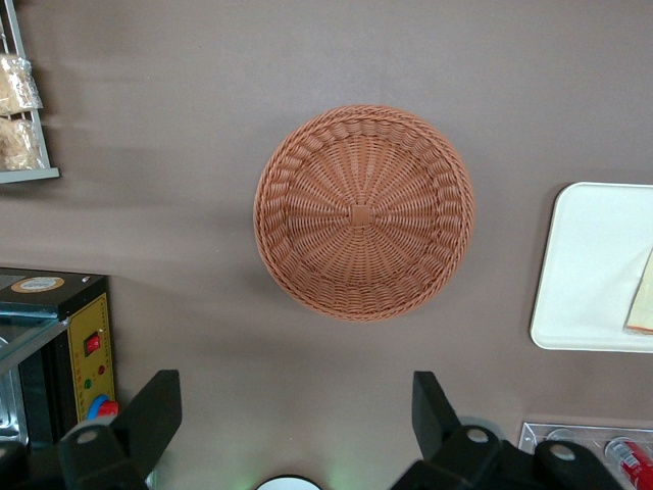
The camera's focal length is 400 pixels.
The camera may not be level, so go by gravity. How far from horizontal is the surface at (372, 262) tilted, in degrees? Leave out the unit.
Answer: 2
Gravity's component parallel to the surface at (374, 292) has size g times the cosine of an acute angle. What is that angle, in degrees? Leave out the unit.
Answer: 44
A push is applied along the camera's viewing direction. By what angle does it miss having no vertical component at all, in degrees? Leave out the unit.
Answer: 75
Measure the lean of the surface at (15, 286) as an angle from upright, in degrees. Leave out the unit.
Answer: 0
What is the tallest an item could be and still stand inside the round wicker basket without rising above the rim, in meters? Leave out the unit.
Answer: 0.046
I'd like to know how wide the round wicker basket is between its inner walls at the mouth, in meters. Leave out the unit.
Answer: 0.274
